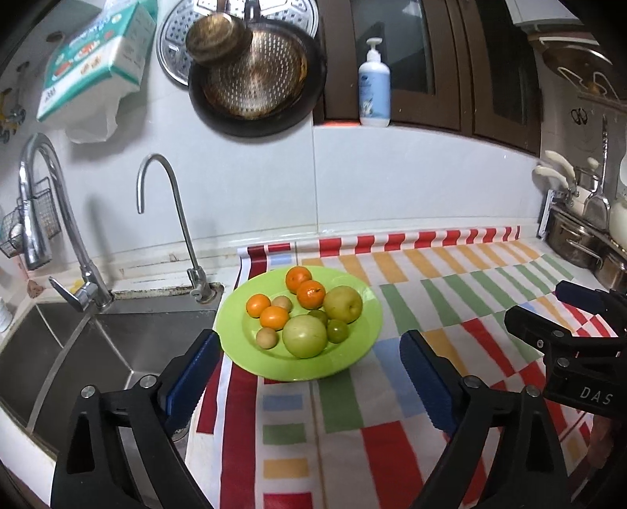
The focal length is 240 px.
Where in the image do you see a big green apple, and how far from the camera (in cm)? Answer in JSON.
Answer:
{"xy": [304, 336], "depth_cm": 24.6}

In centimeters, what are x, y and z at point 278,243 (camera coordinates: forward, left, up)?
(45.2, 6.5, 2.0)

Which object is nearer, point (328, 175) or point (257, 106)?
point (257, 106)

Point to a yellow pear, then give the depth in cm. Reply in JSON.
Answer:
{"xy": [343, 303], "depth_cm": 29.0}

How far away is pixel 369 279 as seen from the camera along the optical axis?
40.6 cm

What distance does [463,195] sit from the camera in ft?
1.550

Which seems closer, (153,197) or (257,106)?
(257,106)

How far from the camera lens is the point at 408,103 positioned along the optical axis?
1.416ft

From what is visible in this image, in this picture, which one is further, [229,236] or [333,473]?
[229,236]

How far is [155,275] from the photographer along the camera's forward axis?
17.85 inches

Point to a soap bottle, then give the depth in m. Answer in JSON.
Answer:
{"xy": [374, 96], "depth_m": 0.369}

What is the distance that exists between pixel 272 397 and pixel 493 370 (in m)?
0.268

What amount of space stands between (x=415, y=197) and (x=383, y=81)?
24.6cm

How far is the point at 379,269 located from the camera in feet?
1.409

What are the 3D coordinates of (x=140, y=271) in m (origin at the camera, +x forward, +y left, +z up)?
(0.448, 0.393, -0.035)

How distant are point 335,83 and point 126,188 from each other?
0.477 metres

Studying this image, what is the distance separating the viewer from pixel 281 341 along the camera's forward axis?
28.7 centimetres

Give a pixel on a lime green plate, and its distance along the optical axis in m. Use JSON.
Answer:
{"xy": [364, 341], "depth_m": 0.267}

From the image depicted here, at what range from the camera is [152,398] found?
5.7cm

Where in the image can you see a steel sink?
(76, 345)

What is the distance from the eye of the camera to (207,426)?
7.24 inches

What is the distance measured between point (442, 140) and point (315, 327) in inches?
17.34
